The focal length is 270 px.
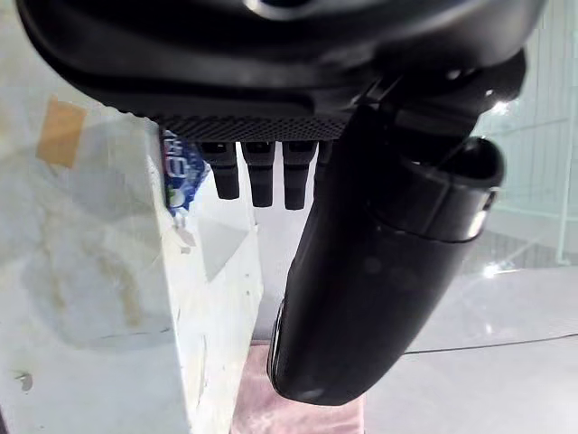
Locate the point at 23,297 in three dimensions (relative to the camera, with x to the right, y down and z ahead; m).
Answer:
(-0.189, 0.048, 0.186)

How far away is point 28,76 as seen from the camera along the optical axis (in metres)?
0.163

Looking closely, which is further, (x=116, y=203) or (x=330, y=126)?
(x=116, y=203)

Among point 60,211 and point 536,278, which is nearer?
point 60,211

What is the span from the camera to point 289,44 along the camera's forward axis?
4.3 centimetres

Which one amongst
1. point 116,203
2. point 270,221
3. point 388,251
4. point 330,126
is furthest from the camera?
point 270,221

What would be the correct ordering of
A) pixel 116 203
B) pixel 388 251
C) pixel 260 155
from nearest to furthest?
pixel 388 251, pixel 260 155, pixel 116 203

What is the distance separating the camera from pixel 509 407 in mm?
757

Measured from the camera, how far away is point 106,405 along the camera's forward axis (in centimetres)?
19.7

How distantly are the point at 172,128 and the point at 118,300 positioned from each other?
0.161 meters

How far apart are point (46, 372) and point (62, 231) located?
10.5 centimetres

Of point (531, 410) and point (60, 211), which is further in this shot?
point (531, 410)

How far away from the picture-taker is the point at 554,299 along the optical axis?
71.0cm

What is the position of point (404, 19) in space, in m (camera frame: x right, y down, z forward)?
(0.015, -0.030, 0.040)

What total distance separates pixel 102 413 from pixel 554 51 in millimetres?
963

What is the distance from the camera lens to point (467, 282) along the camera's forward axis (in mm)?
702

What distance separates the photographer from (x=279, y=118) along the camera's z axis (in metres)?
0.065

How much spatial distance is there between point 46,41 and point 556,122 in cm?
88.2

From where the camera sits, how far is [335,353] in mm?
62

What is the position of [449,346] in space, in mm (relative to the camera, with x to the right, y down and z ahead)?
(385, 313, 728)

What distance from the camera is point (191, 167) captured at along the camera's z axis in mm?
188

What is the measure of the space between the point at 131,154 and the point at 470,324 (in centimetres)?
82.5

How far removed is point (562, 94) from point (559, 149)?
0.122 meters
